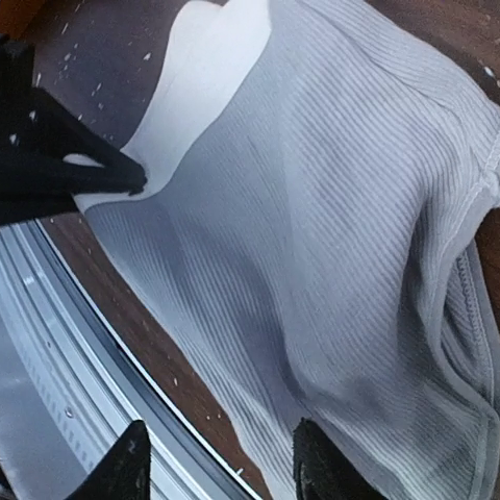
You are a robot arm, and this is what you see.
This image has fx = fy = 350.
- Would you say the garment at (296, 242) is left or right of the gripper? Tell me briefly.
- Right for the garment.
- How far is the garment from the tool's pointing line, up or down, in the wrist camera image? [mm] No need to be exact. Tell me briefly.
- Looks like 41 millimetres up.
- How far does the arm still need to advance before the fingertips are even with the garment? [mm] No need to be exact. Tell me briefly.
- 47 millimetres forward.
